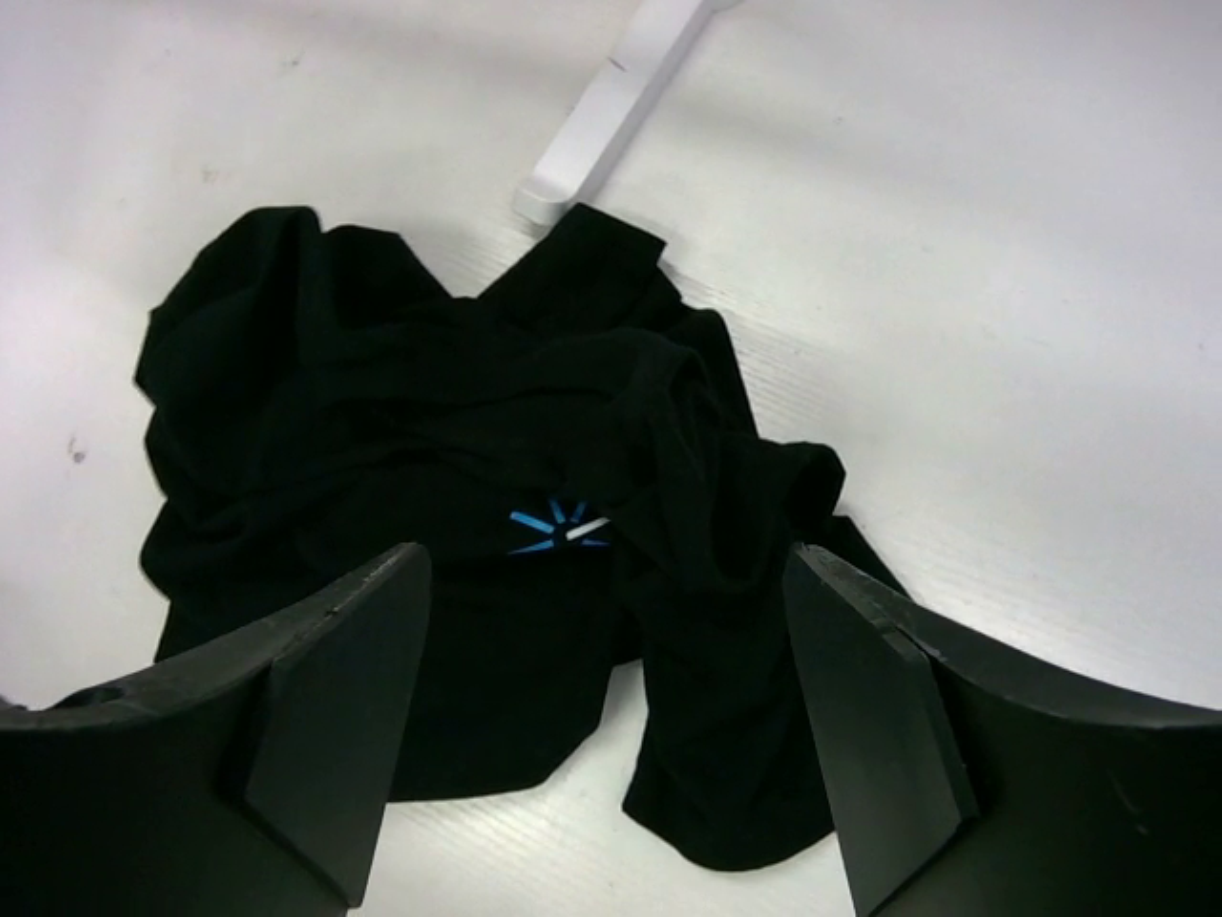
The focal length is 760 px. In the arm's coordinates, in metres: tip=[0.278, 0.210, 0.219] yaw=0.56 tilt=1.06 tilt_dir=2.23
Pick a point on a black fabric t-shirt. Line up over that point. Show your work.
Black fabric t-shirt: pixel (548, 428)
Spot straight below the gripper: (678, 583)
Offset right in the picture ≈ -0.051 m
Offset up in the picture ≈ 0.063 m
Picture right, in the arm's axes = (cos(yaw), sin(yaw)) = (cos(0.56), sin(0.56)) = (0.847, 0.531)
Picture up, in the arm's axes = (-sin(yaw), cos(yaw)) = (-0.531, 0.847)
Move = offset right · picture right + offset up · picture up = -0.051 · (0.847, 0.531) + 0.063 · (-0.531, 0.847) = (-0.077, 0.026) m
Goal = tip + move = (0.278, 0.210) + (-0.077, 0.026) = (0.201, 0.236) m
Length of the move = √((-0.077)² + 0.026²) = 0.081 m
Lined up to begin with (within 0.02 m)? 0.081 ≥ 0.02, so no
